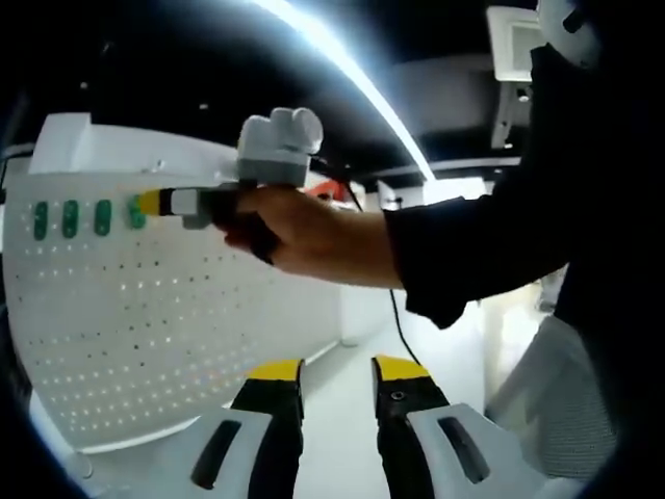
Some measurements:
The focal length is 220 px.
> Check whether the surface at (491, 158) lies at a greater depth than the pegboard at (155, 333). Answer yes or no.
Yes.
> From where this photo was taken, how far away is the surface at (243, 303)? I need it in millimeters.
Roughly 329 mm.
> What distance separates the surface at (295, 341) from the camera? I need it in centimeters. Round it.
Roughly 43 cm.
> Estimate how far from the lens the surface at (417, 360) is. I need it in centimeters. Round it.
Roughly 42 cm.
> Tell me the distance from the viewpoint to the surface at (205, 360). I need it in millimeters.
Roughly 259 mm.
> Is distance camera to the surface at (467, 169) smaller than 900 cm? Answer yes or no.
Yes.
